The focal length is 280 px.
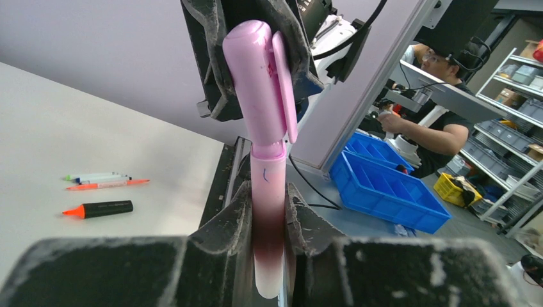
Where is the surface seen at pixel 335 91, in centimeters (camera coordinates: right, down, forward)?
(18.2, -18.2, 79.6)

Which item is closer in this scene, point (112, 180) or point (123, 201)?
point (123, 201)

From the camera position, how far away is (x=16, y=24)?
0.69 m

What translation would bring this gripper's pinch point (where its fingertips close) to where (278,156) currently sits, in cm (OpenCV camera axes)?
(0.4, -1.7, -4.1)

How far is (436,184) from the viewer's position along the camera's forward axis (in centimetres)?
381.6

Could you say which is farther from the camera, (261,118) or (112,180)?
(112,180)

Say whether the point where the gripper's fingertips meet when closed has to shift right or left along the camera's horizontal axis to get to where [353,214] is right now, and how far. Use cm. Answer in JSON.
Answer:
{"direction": "right", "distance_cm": 22.7}

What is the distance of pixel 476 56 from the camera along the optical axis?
0.98 meters

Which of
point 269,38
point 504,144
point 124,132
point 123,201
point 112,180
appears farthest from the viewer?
point 504,144

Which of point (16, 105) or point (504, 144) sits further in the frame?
point (504, 144)

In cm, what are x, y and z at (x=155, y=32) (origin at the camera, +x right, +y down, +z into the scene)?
(-30.5, -31.6, 70.9)

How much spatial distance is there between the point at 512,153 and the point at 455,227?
1759mm

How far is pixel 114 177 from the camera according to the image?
523mm

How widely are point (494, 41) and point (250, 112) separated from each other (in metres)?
5.58

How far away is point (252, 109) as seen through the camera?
0.09m

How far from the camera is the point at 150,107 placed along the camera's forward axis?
0.80m

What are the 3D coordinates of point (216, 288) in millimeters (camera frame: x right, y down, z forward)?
(-7, 16, 33)

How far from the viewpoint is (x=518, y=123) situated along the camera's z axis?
3.90 metres

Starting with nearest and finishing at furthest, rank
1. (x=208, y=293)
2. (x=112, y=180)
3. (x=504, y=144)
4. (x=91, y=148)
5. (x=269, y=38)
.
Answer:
(x=208, y=293) → (x=269, y=38) → (x=112, y=180) → (x=91, y=148) → (x=504, y=144)

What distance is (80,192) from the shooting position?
1.547 ft

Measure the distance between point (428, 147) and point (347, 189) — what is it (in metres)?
0.73

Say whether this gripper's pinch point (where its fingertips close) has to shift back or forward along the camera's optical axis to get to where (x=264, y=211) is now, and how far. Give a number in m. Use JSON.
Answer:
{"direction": "back", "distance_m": 0.049}

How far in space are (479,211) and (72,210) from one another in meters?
4.63

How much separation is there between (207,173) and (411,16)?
653mm

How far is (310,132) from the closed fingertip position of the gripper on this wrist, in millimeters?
724

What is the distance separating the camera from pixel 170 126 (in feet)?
2.51

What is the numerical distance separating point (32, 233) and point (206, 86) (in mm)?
407
